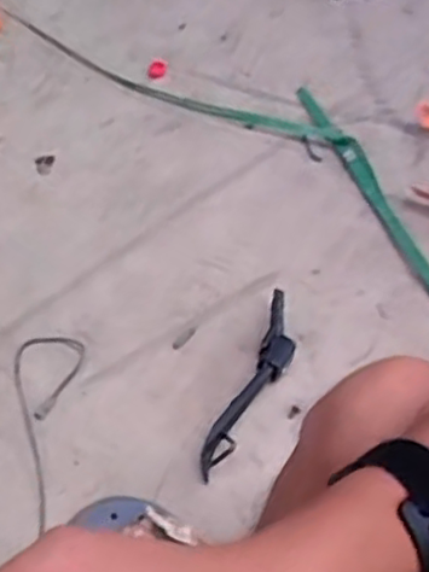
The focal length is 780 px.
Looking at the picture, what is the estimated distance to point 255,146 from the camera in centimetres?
130.4

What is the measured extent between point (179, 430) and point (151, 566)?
65.7cm

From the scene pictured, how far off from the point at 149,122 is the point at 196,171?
0.479 ft

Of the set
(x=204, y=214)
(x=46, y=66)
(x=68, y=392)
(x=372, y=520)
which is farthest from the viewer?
(x=46, y=66)

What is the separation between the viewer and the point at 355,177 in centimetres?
125.8

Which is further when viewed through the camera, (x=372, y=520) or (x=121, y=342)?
(x=121, y=342)

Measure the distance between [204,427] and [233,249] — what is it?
0.32 metres

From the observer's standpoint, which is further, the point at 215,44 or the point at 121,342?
the point at 215,44

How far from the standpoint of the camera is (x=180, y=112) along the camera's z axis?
1.36 m

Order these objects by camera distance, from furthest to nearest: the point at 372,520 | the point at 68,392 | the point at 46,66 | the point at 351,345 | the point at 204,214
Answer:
the point at 46,66 > the point at 204,214 > the point at 351,345 > the point at 68,392 > the point at 372,520

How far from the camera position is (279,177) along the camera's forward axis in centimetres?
125.8

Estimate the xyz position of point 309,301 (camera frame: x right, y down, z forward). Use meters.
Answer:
(0.126, 0.022, 1.069)

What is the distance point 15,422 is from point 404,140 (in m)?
0.78

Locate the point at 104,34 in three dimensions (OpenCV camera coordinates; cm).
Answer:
(-20.6, -45.9, 151.4)

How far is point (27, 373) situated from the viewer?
3.129ft

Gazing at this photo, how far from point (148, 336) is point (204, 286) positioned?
121mm

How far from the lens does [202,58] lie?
4.747 feet

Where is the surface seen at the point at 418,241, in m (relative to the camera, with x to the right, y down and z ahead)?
(0.298, -0.061, 1.211)

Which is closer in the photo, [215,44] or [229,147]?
[229,147]

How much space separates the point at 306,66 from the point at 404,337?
62.1 cm

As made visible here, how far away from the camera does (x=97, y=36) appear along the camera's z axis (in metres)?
1.50

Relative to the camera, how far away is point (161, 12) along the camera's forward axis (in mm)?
1603

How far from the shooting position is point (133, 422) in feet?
2.95
